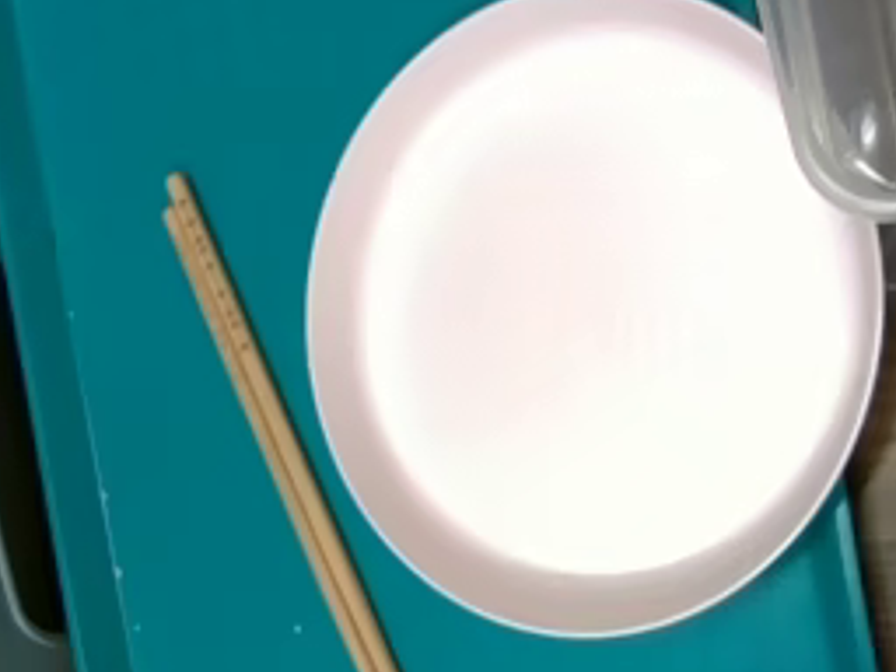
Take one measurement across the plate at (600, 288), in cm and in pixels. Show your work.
Real span: about 18.8 cm
Opposite edges: (430, 48), (740, 584)
Span in the image = sqrt((740 - 430)^2 + (584 - 48)^2) = 619 px
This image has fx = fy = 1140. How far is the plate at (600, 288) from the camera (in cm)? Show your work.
Depth = focal length * real span / span in the image = 1140 * 18.8 / 619 = 34.6 cm
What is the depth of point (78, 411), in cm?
45.3
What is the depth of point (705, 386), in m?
0.333
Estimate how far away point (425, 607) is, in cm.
38.7
